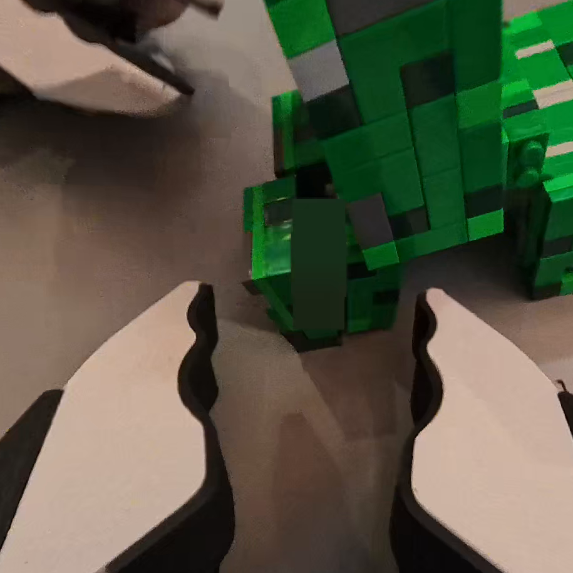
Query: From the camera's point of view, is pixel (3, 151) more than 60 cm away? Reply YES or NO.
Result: NO
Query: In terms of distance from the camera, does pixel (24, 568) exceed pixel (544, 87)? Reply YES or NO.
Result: NO
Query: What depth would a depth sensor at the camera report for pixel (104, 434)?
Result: 8.1 cm
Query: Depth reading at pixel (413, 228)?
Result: 11.2 cm
